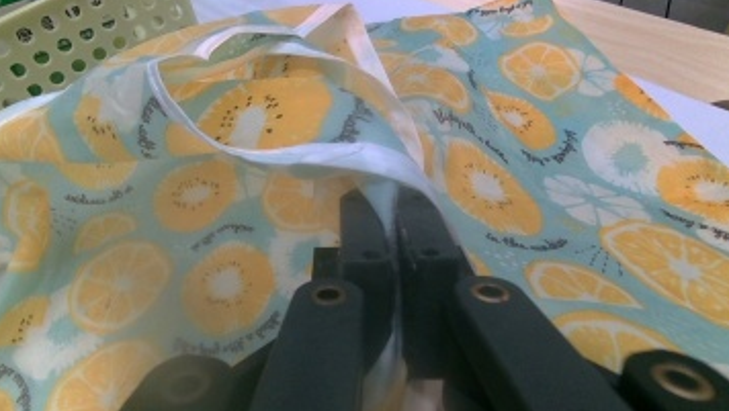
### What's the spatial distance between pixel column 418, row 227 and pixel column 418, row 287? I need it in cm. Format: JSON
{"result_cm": 1.5}

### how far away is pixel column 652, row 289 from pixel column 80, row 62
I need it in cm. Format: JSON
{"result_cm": 33.6}

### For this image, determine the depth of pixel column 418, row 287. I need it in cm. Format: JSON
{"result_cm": 8.3}

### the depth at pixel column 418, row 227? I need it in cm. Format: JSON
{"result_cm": 9.4}

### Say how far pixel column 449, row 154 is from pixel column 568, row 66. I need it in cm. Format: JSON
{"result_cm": 10.3}

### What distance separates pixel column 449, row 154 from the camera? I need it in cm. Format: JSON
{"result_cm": 23.0}

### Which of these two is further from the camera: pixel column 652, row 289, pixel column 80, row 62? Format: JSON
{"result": "pixel column 80, row 62"}

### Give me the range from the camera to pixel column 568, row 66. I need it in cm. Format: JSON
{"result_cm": 26.8}

